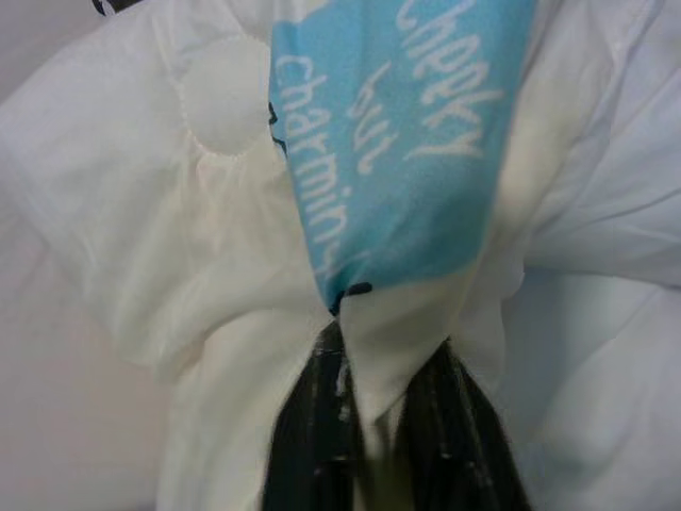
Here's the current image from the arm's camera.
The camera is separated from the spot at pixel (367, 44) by 8.2 cm.
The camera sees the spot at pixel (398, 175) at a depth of 7.3 cm.
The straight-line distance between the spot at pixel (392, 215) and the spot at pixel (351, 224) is 0.7 cm.
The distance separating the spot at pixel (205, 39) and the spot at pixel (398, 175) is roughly 9.4 cm.
